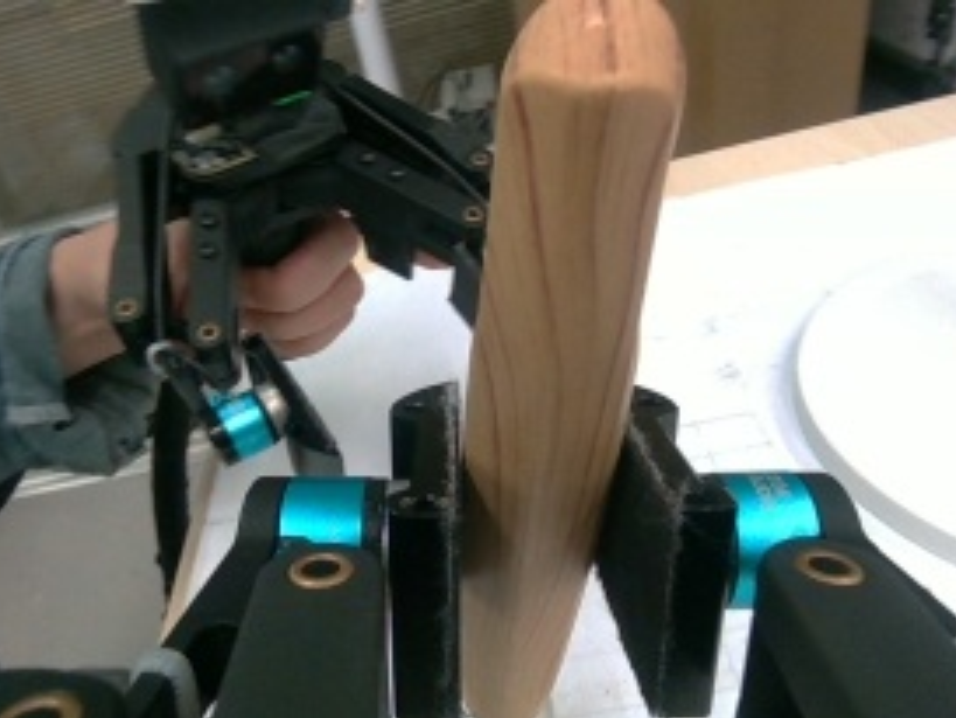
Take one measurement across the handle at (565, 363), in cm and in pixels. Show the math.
Physical span ~ 1.7 cm
Edges: (472, 348), (631, 375)
Span in the image = sqrt((631 - 472)**2 + (375 - 348)**2) = 161 px
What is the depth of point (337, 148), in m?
0.23
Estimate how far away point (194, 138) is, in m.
0.22
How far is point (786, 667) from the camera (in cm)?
6.5
